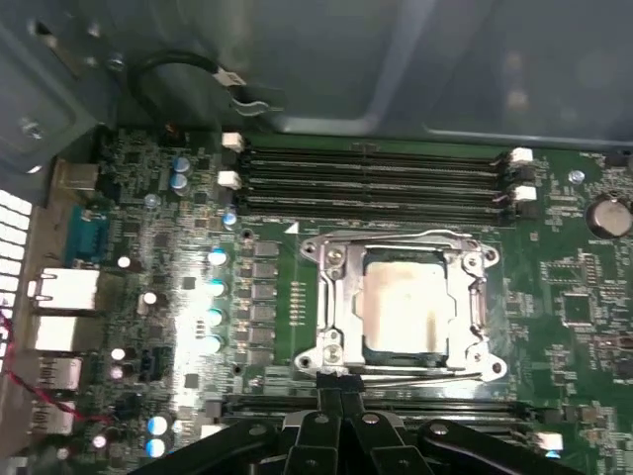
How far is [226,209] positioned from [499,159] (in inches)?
5.79

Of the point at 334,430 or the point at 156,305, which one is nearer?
the point at 334,430

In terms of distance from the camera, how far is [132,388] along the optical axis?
0.185 metres

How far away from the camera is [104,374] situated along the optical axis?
185 millimetres

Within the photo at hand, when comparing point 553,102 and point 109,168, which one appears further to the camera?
point 109,168

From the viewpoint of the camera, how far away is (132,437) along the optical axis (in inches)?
7.11

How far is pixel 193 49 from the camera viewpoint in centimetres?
15.8

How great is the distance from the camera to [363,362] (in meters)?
0.186

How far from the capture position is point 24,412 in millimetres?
160

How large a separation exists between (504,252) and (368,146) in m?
0.093

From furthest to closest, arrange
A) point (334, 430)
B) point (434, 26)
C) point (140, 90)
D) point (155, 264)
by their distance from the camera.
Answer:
point (155, 264)
point (140, 90)
point (434, 26)
point (334, 430)

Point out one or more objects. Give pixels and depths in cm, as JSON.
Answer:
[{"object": "cpu", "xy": [407, 302], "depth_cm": 19.1}]

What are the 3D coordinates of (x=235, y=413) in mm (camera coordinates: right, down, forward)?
(-37, 79, 180)

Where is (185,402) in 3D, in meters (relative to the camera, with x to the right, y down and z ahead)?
(-0.062, 0.076, 0.185)

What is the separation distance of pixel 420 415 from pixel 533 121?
0.157 m

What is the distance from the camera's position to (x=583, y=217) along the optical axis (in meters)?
0.214

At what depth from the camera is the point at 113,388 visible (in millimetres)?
184

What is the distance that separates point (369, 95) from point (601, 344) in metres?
0.174
